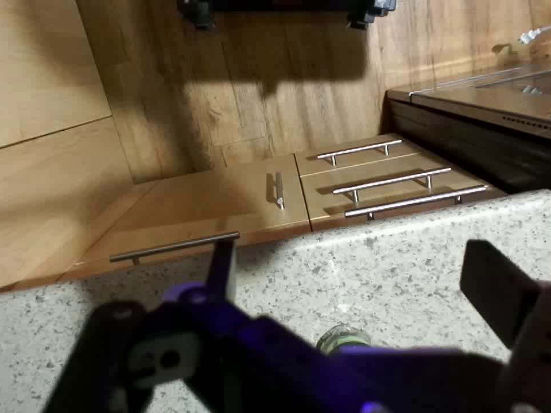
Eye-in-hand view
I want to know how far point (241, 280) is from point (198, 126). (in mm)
812 millimeters

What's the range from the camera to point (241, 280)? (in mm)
568 millimeters

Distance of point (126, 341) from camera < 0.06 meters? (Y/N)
N

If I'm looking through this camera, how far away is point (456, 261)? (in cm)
55.1 centimeters

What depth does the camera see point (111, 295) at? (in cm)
57.0 centimeters

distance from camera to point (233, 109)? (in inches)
49.9 inches

